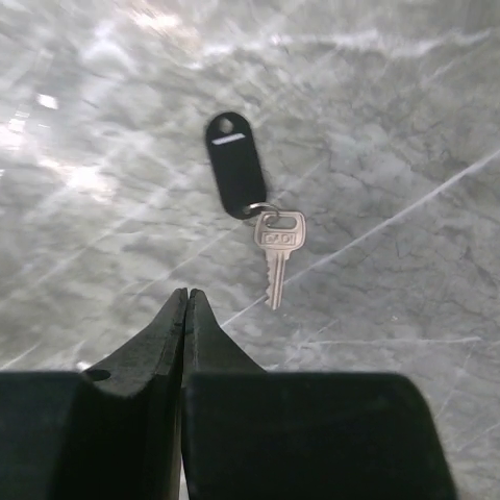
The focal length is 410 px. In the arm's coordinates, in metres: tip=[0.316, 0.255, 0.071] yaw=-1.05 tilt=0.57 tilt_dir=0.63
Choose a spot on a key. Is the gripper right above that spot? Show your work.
Key: at (279, 242)
Where the gripper would land: (201, 247)
Offset right in the picture ≈ 0.039 m
Offset up in the picture ≈ 0.003 m
Picture right, in the arm's axes = (cos(yaw), sin(yaw)) = (cos(-1.05), sin(-1.05)) = (0.498, -0.867)
Picture up, in the arm's axes = (-sin(yaw), cos(yaw)) = (0.867, 0.498)
Move = offset right × picture right + offset up × picture up = 0.039 × (0.498, -0.867) + 0.003 × (0.867, 0.498) = (0.022, -0.032) m
Goal = tip + move = (0.316, 0.255) + (0.022, -0.032) = (0.338, 0.223) m
Distance to move = √(0.022² + (-0.032)²) = 0.039 m
Lined up (within 0.02 m)? 0.039 ≥ 0.02, so no
